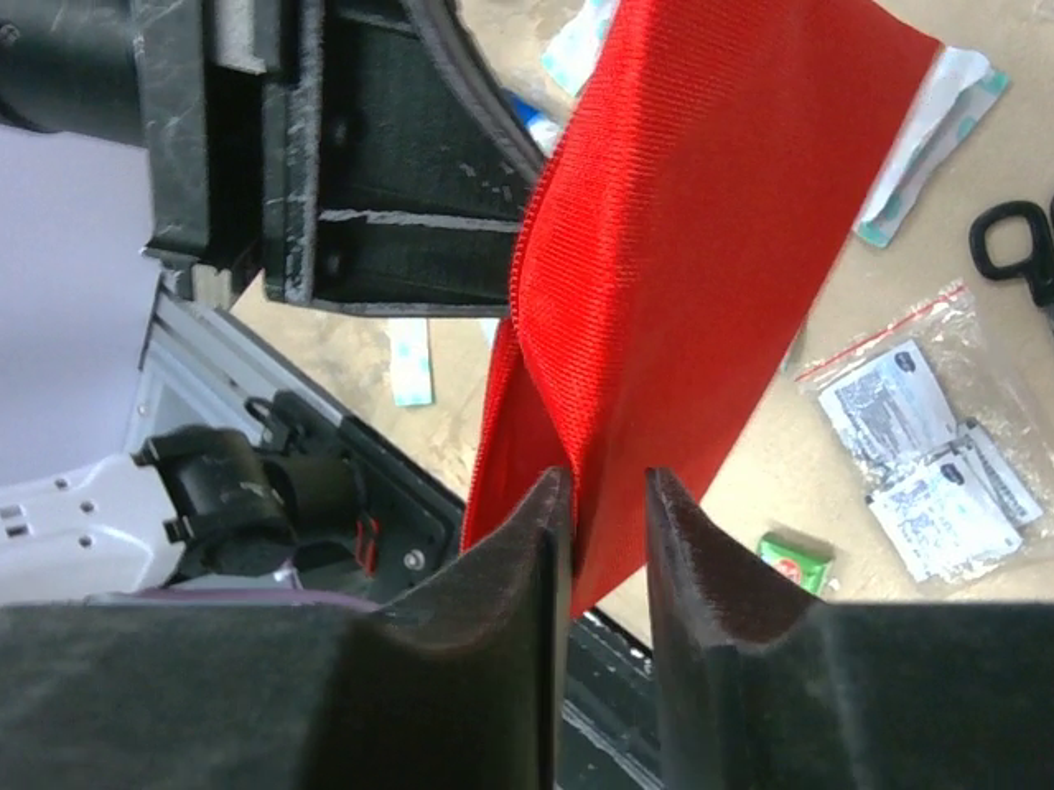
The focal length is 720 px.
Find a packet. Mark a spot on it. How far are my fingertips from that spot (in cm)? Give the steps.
Where the fingertips would meet: at (608, 479), depth ≈ 15.0 cm
Packet: at (979, 501), depth ≈ 31.3 cm
Ahead = object depth - fingertip depth = 31.3 - 15.0 = 16.3 cm
Right of the fingertips ≈ 16.1 cm
Down from the fingertips ≈ 2.6 cm
Total distance = √(ahead² + right² + down²) = √(16.3² + 16.1² + 2.6²) = 23.1 cm
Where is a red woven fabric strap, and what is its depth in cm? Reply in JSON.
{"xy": [712, 171], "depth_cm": 13.5}
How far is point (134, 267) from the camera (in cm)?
61.9
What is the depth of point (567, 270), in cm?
12.9
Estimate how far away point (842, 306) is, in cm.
34.8
